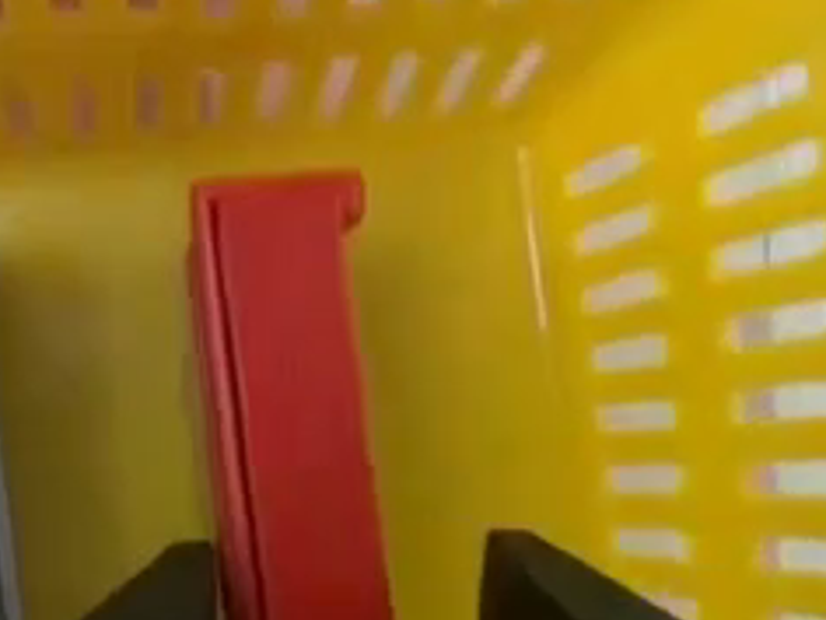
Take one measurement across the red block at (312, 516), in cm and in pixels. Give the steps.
Physical size ≈ 1.3 cm
Endpoints: (222, 528), (375, 509)
Size in the image = √((375 - 222)² + (528 - 509)²) = 154 px
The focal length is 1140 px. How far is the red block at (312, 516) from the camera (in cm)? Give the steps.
Distance = focal length × physical size / size in the image = 1140 × 1.3 / 154 = 9.6 cm
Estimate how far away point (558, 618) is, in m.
0.09
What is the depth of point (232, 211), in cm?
10.1
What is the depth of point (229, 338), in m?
0.10
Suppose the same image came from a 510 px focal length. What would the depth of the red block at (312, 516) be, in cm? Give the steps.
Distance = focal length × physical size / size in the image = 510 × 1.3 / 154 = 4.3 cm
